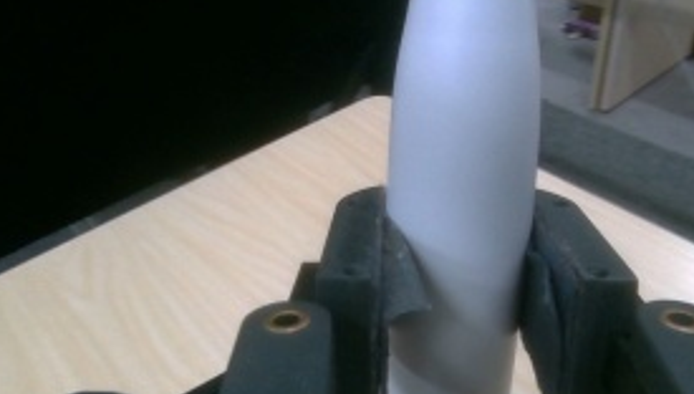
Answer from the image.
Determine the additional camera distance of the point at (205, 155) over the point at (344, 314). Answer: The front-to-back separation from the point at (344, 314) back to the point at (205, 155) is 55.2 centimetres.
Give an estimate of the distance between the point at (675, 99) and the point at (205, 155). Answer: The actual distance between the point at (675, 99) and the point at (205, 155) is close to 162.0 centimetres.
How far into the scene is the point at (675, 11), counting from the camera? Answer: The camera sees the point at (675, 11) at a depth of 136.8 centimetres.
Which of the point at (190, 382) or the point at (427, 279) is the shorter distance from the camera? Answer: Comparing the point at (190, 382) and the point at (427, 279), the smaller distance from the camera belongs to the point at (427, 279).
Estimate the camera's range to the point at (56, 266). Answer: Looking through the camera, the point at (56, 266) is about 45.6 centimetres away.
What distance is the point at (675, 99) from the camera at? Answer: From the lens, the point at (675, 99) is about 166.6 centimetres away.
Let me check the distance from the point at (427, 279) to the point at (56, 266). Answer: The point at (427, 279) and the point at (56, 266) sit about 44.0 centimetres from each other.
